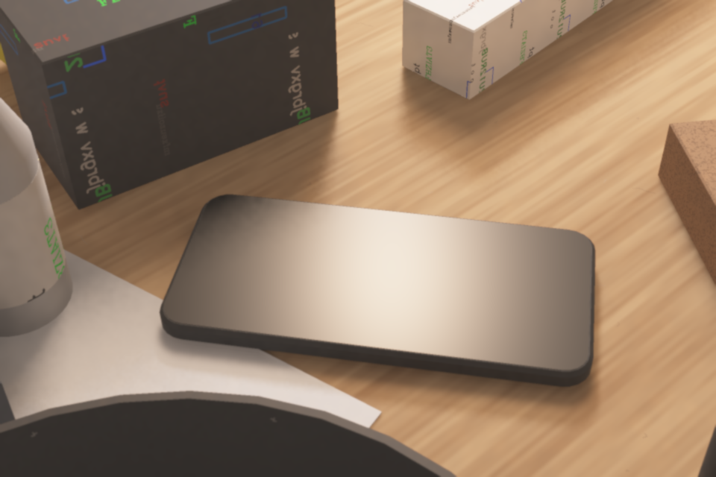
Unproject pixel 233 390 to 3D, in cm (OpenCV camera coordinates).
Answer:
(-4.4, 5.4, 38.0)

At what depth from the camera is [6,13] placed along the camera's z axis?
1.409 feet

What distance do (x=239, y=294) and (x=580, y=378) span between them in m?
0.128

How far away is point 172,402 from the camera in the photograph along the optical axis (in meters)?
0.321

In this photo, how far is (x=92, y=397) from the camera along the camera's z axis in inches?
14.92

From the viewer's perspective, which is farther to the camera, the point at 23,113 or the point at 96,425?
the point at 23,113

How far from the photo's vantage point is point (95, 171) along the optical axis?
446mm

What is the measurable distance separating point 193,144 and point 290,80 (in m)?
0.052

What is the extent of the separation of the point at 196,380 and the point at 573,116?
8.72 inches

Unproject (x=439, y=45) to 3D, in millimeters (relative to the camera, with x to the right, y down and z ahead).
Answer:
(38, -90, 502)

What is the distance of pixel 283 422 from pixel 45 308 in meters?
0.128

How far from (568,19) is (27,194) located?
0.296 meters

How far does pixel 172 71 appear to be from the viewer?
0.438 m

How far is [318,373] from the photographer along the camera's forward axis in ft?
1.268

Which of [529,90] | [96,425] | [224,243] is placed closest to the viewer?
[96,425]

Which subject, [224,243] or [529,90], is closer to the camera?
[224,243]

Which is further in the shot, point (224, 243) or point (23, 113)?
point (23, 113)

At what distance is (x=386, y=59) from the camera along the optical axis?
1.752 feet

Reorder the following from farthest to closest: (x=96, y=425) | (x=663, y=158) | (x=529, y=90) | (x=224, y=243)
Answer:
(x=529, y=90), (x=663, y=158), (x=224, y=243), (x=96, y=425)

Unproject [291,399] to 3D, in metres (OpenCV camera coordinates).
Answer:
(-0.023, 0.056, 0.377)

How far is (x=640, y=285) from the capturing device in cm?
41.7

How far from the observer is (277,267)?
0.414 meters

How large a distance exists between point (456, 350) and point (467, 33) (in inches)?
6.63
